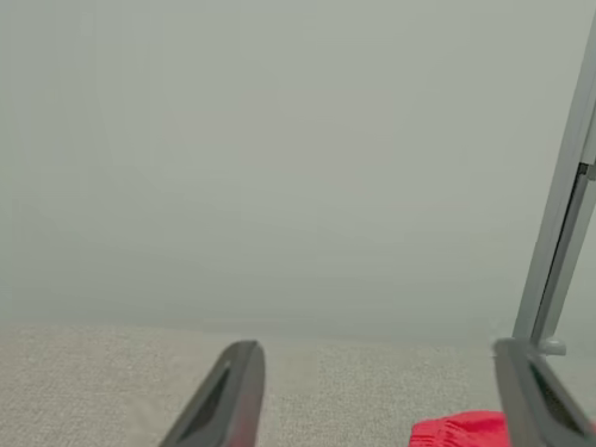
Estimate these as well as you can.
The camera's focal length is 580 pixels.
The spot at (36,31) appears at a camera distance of 68.2 centimeters.
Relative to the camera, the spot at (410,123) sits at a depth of 69.8 centimeters.
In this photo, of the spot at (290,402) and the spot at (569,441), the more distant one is the spot at (290,402).
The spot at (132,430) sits 34.9 centimeters from the camera.
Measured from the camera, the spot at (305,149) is 70.9 centimeters away.
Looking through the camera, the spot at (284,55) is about 68.3 centimeters away.
